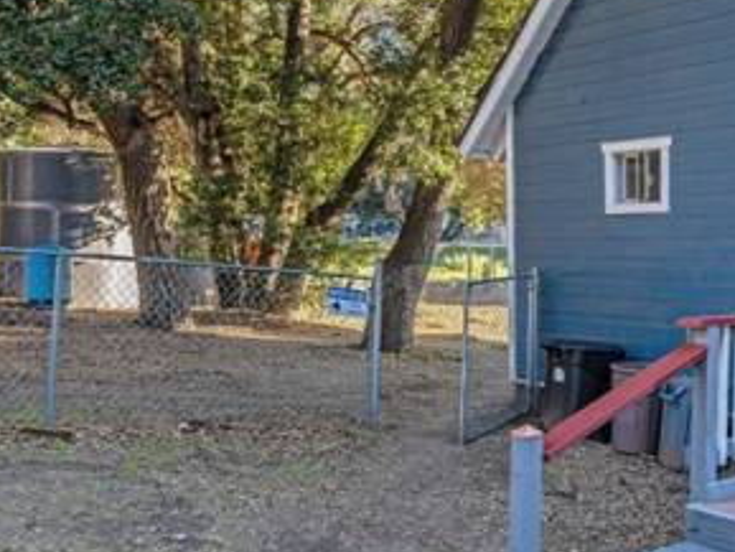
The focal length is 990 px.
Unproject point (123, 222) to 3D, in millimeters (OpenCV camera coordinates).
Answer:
(-3712, -894, 17522)

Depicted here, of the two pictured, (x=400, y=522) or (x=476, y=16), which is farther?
(x=476, y=16)

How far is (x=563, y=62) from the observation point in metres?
8.53

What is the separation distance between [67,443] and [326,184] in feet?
24.4

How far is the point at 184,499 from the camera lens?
6092 millimetres

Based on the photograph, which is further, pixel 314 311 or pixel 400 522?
pixel 314 311

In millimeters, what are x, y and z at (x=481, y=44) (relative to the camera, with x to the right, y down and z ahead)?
(1468, -2935, 12498)

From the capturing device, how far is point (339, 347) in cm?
1292

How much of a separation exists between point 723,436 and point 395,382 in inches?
249

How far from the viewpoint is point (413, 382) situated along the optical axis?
35.5 ft

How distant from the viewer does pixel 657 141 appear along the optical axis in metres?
7.53

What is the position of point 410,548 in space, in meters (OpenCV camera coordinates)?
(0.25, 1.38, 5.21)

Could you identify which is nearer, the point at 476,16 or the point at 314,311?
the point at 476,16

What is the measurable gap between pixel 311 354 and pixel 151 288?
2.63 meters

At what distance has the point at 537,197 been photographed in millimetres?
8932

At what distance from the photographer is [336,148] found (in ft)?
45.7

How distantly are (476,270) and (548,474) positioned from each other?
60.4ft

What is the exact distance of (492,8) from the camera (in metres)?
12.5

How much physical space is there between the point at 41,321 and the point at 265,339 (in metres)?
3.00

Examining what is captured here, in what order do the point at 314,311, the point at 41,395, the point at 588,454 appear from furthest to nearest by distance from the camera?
1. the point at 314,311
2. the point at 41,395
3. the point at 588,454

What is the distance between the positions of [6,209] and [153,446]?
38.7ft

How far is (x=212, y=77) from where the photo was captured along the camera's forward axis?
1359 centimetres

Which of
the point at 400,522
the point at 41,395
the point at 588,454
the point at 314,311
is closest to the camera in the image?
the point at 400,522
